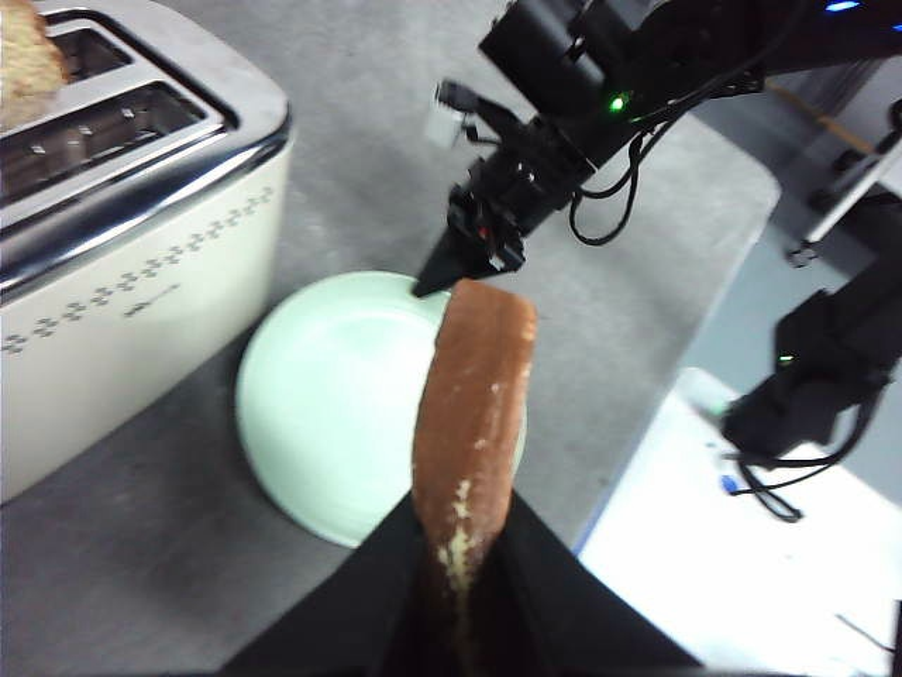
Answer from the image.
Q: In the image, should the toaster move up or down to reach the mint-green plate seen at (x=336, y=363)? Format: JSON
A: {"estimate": "down"}
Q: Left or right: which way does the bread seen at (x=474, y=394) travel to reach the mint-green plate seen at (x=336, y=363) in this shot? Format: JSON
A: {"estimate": "left"}
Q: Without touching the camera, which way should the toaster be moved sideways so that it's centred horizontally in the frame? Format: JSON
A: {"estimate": "right"}
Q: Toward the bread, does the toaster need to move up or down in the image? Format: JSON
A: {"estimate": "down"}
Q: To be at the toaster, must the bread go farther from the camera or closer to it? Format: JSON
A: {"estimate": "farther"}
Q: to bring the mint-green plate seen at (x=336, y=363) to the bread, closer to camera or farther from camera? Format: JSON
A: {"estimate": "closer"}
